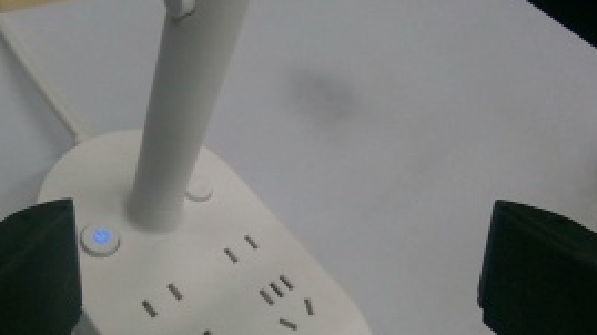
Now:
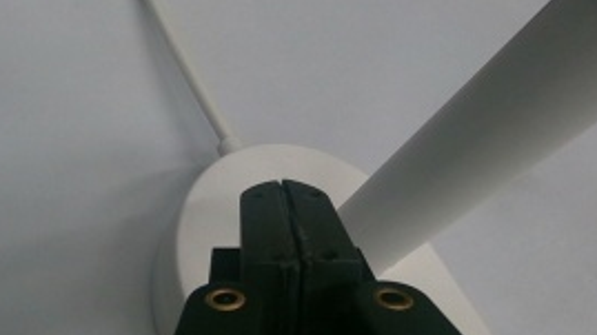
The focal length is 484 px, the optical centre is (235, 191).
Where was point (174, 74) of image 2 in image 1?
[38, 95]
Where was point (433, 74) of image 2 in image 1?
[272, 39]
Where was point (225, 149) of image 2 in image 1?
[78, 145]
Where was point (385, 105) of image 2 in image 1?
[226, 76]
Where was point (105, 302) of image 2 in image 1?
hidden
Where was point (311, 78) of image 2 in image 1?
hidden
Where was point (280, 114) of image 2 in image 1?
[133, 105]
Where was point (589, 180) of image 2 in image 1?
[417, 96]
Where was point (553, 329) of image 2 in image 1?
[377, 219]
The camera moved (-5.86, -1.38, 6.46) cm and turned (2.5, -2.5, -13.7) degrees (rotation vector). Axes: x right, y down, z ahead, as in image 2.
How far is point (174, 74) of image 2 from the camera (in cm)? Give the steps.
Same point in image 1: (38, 95)
Lens distortion: small
Without the rotation = (38, 95) rotated by (-2.5, 2.5, 13.7) degrees = (89, 78)
Shift in x = 89 - 174 = -85 px
Pixels from centre = 89 - 235 = -146 px
Depth = (focal length * move right - pixels from centre * move ahead) / shift = (484 * (-5.86) - (-146) * 6.46) / (-85) = (-2836.24 - (-943.16)) / (-85) = -1893.08 / (-85) = 22.3 cm
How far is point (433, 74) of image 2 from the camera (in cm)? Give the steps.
Same point in image 1: (272, 39)
Lens distortion: small
Without the rotation = (272, 39) rotated by (-2.5, 2.5, 13.7) degrees = (325, 76)
Shift in x = 325 - 433 = -108 px
Pixels from centre = 325 - 235 = 90 px
Depth = (focal length * move right - pixels from centre * move ahead) / shift = (484 * (-5.86) - 90 * 6.46) / (-108) = (-2836.24 - 581.4) / (-108) = -3417.64 / (-108) = 31.6 cm
